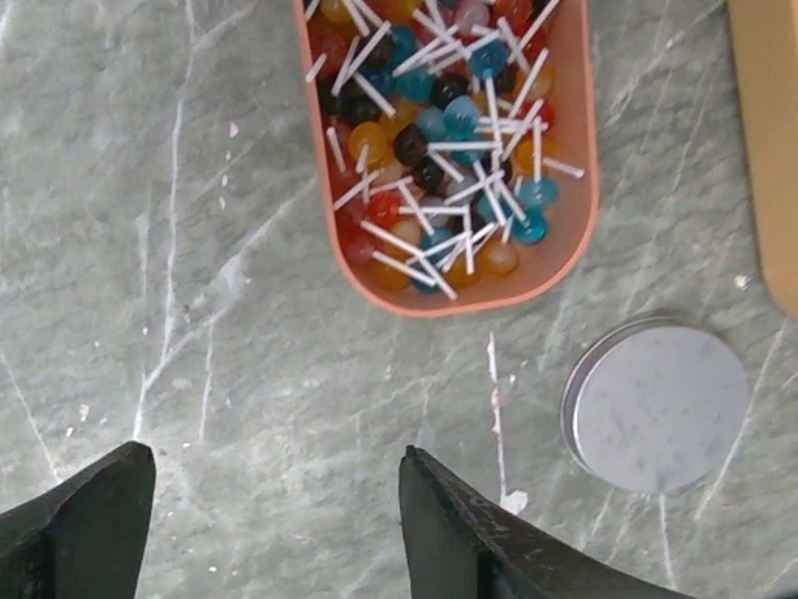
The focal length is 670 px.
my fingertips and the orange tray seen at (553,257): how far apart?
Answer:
Approx. 6.9 in.
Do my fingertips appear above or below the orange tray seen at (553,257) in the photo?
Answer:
Below.
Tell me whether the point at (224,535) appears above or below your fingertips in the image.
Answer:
Below.
